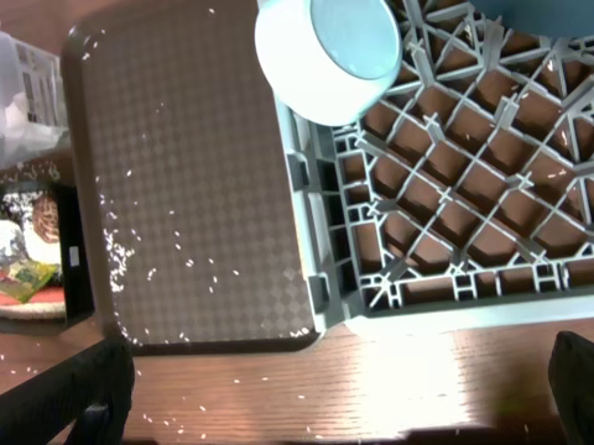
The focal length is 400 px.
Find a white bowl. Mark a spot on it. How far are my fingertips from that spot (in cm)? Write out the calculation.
Where the fingertips would meet: at (344, 367), depth ≈ 9.5 cm
White bowl: at (328, 41), depth ≈ 27.9 cm
Ahead = object depth − fingertip depth = 27.9 − 9.5 = 18.4 cm
Right of the fingertips ≈ -1.1 cm
Down from the fingertips ≈ -16.0 cm
Total distance = √(ahead² + right² + down²) = √(18.4² + (-1.1)² + (-16.0)²) = 24.4 cm
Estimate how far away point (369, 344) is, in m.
0.397
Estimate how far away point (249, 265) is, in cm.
43.1
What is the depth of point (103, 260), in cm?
49.2
